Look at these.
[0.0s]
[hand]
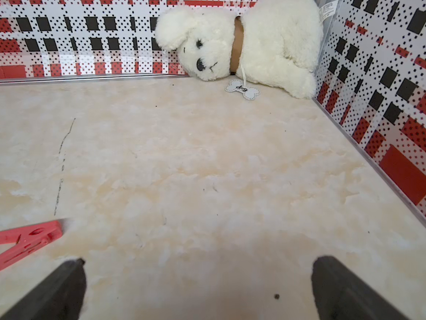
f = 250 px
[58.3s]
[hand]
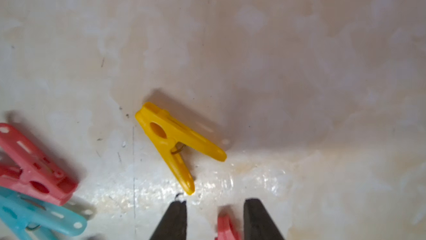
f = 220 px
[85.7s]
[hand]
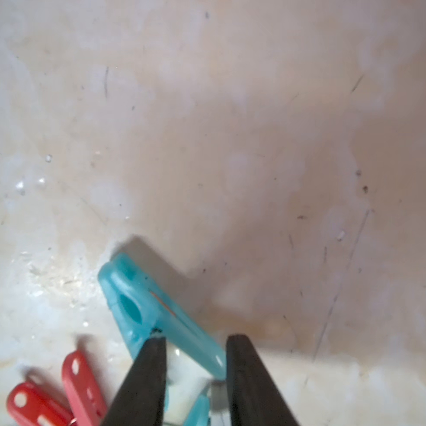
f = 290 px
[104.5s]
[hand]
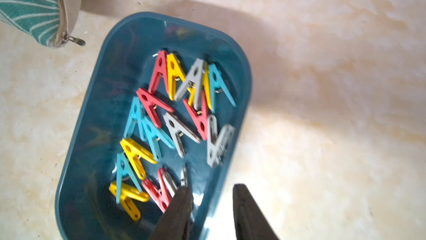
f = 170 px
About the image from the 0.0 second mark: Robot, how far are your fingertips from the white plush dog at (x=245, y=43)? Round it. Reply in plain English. 37 centimetres away.
